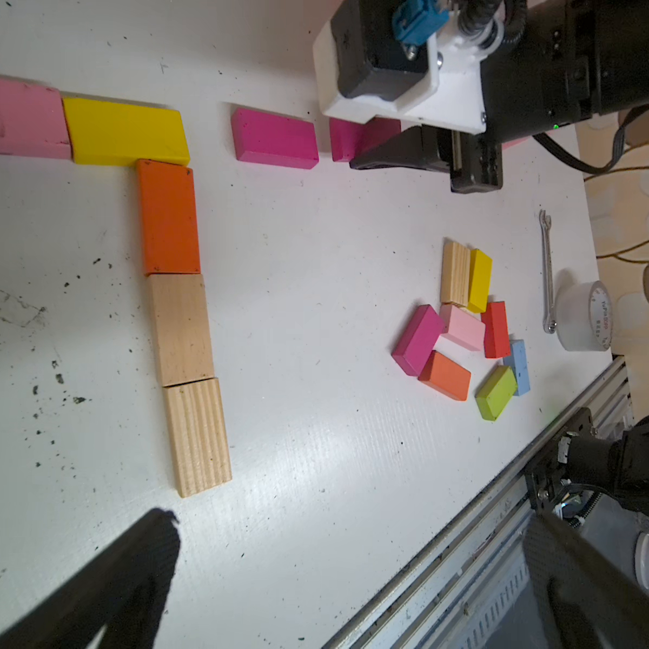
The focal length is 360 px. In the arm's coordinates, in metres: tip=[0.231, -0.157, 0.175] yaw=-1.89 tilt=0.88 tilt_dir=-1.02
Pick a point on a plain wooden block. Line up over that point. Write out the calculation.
Plain wooden block: at (202, 467)
Going straight down, the gripper lands at: (197, 449)
Error right in the picture ≈ 0.003 m
Error up in the picture ≈ -0.009 m
Picture right, in the arm's axes = (cos(yaw), sin(yaw)) = (cos(-1.89), sin(-1.89)) = (-0.314, -0.949)
Picture up, in the arm's axes = (-sin(yaw), cos(yaw)) = (0.949, -0.314)
Move = error right · picture right + error up · picture up = 0.003 · (-0.314, -0.949) + (-0.009) · (0.949, -0.314) = (-0.009, 0.000) m
Goal = tip + move = (0.231, -0.157) + (-0.009, 0.000) = (0.222, -0.157) m
Length of the move = √((-0.009)² + 0.000²) = 0.009 m
Lined up already (within 0.02 m)? 0.009 < 0.02, so yes
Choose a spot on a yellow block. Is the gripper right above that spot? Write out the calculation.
Yellow block: at (119, 133)
Going straight down, the gripper lands at: (197, 449)
Error right in the picture ≈ -0.052 m
Error up in the picture ≈ 0.162 m
Picture right, in the arm's axes = (cos(yaw), sin(yaw)) = (cos(-1.89), sin(-1.89)) = (-0.314, -0.949)
Picture up, in the arm's axes = (-sin(yaw), cos(yaw)) = (0.949, -0.314)
Move = error right · picture right + error up · picture up = -0.052 · (-0.314, -0.949) + 0.162 · (0.949, -0.314) = (0.170, -0.002) m
Goal = tip + move = (0.231, -0.157) + (0.170, -0.002) = (0.401, -0.159) m
Length of the move = √(0.170² + (-0.002)²) = 0.170 m
Lined up (within 0.02 m)? 0.170 ≥ 0.02, so no
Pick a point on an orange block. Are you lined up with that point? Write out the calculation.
Orange block: at (166, 181)
Going straight down, the gripper lands at: (197, 449)
Error right in the picture ≈ -0.028 m
Error up in the picture ≈ 0.143 m
Picture right, in the arm's axes = (cos(yaw), sin(yaw)) = (cos(-1.89), sin(-1.89)) = (-0.314, -0.949)
Picture up, in the arm's axes = (-sin(yaw), cos(yaw)) = (0.949, -0.314)
Move = error right · picture right + error up · picture up = -0.028 · (-0.314, -0.949) + 0.143 · (0.949, -0.314) = (0.144, -0.018) m
Goal = tip + move = (0.231, -0.157) + (0.144, -0.018) = (0.375, -0.175) m
Length of the move = √(0.144² + (-0.018)²) = 0.145 m
Lined up (within 0.02 m)? 0.145 ≥ 0.02, so no
